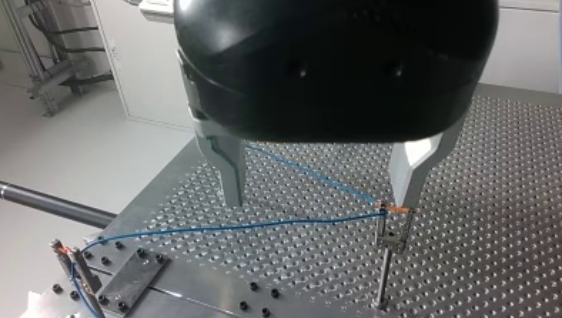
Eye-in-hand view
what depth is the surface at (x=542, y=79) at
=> That's 136.5 cm.
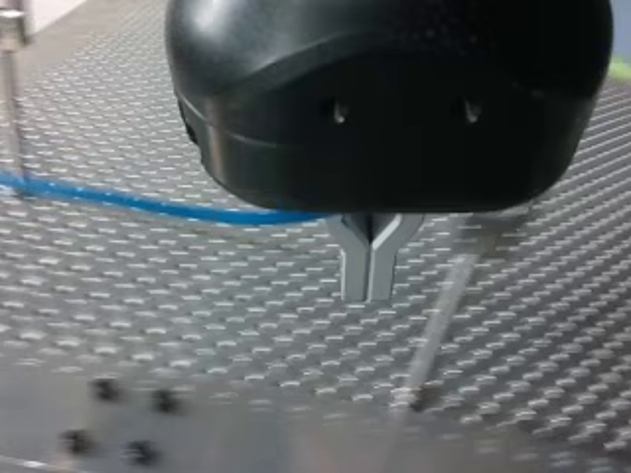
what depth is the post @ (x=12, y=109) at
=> That's 38.8 cm.
